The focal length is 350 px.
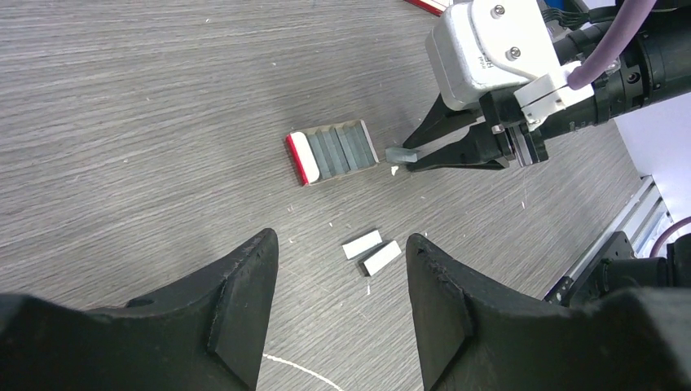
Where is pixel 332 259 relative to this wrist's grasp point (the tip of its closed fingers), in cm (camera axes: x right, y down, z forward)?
(-0.7, 2.7, 10.9)

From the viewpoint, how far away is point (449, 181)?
344 millimetres

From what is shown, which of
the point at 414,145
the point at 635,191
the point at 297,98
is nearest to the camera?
the point at 297,98

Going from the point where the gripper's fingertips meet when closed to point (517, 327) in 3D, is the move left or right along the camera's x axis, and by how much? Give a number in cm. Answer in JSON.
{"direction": "right", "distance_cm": 2.8}

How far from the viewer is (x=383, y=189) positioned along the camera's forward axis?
0.978 feet

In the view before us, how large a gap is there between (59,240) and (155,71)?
0.12 m

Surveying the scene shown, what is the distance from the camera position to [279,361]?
222 millimetres

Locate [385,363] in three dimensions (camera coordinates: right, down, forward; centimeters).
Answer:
(3.0, 12.3, 26.0)

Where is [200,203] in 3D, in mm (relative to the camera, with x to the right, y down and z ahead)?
(-90, 3, 219)

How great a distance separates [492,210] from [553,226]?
114mm

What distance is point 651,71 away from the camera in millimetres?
186

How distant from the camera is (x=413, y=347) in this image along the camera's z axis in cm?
27.6

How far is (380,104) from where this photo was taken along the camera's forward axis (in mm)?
319

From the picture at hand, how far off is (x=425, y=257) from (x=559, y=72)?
0.342ft

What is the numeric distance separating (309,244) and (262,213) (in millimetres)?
40

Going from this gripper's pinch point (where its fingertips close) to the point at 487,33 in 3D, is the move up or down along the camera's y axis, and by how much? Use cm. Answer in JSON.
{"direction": "up", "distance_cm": 8.6}

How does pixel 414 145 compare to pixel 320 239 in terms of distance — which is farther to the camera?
pixel 414 145

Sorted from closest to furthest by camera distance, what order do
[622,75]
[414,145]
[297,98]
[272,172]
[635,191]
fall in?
1. [622,75]
2. [272,172]
3. [297,98]
4. [414,145]
5. [635,191]

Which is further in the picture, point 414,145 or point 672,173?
point 672,173

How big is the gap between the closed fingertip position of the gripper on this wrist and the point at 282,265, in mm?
100

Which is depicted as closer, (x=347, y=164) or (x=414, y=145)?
(x=347, y=164)

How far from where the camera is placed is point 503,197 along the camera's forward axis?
0.38 meters

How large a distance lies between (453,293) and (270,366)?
0.17 metres

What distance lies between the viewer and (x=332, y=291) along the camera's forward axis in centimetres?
25.2

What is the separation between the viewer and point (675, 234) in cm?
58.0

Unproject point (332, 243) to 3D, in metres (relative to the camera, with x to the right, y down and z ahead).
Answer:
(-0.009, 0.034, 0.261)

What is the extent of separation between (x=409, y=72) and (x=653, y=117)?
0.50m
